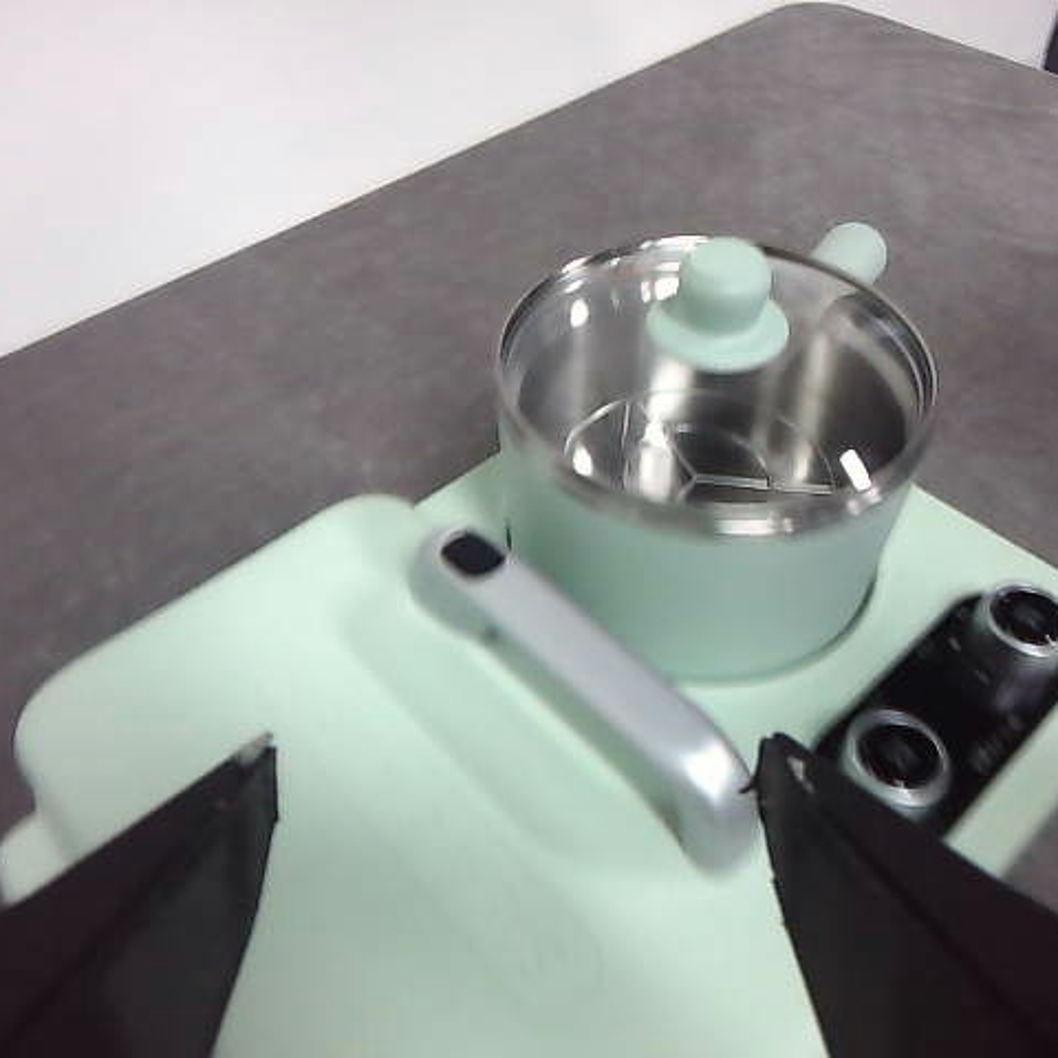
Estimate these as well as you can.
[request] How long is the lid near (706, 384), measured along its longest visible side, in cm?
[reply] My estimate is 15.4 centimeters.
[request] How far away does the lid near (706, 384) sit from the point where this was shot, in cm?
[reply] I'd estimate 35.5 centimeters.
